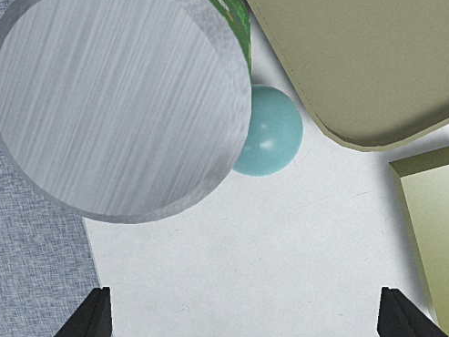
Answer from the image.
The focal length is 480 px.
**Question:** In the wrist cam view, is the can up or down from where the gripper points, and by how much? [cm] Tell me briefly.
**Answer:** 6.6 centimetres up relative to the gripper axis.

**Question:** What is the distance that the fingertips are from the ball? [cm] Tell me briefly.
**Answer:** Something like 7.5 centimetres.

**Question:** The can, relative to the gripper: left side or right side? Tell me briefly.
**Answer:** Going by the photo, left.

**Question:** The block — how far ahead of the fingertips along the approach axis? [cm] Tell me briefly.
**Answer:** It's 8.3 centimetres.

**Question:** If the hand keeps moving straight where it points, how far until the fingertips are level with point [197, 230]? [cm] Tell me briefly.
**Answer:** That'd be 10.9 centimetres.

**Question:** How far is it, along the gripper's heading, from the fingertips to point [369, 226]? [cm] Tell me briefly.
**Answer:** Something like 10.2 centimetres.

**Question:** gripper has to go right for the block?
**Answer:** Yes.

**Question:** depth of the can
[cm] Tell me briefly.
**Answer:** About 8.9 centimetres.

